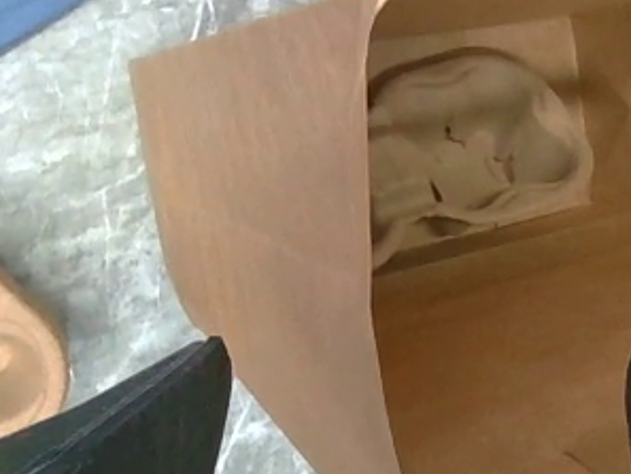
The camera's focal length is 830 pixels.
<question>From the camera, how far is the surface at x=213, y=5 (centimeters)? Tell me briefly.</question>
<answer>Roughly 43.1 centimeters from the viewpoint.</answer>
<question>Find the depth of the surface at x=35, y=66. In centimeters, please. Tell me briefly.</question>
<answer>It's 41.1 centimeters away.</answer>
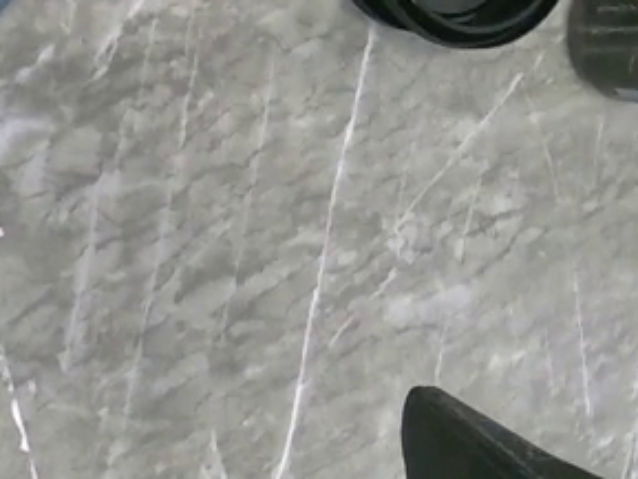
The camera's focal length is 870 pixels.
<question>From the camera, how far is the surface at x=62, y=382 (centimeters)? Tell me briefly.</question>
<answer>Roughly 32.2 centimeters from the viewpoint.</answer>
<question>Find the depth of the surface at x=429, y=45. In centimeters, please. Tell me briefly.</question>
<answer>It's 38.7 centimeters away.</answer>
